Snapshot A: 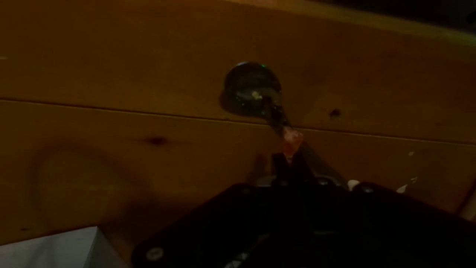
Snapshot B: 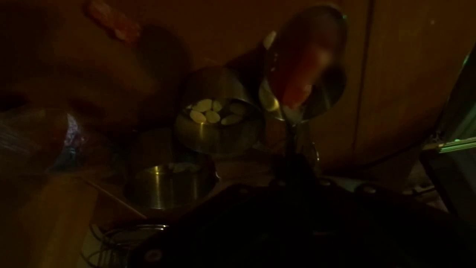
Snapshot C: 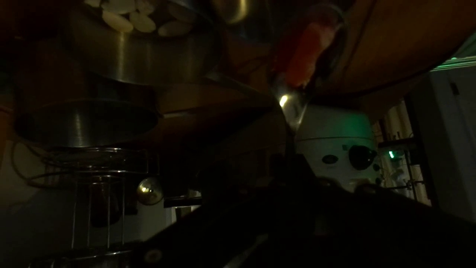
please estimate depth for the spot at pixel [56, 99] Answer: 14.3 cm
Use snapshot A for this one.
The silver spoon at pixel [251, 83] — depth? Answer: 18.4 cm
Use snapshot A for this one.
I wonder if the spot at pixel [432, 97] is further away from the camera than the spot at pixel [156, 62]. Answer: Yes
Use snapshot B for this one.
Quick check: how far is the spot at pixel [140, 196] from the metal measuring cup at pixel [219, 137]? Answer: 10.0 cm
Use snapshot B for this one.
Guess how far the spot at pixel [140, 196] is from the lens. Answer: 26.5 cm
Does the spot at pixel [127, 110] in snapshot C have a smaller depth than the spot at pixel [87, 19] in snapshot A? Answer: No
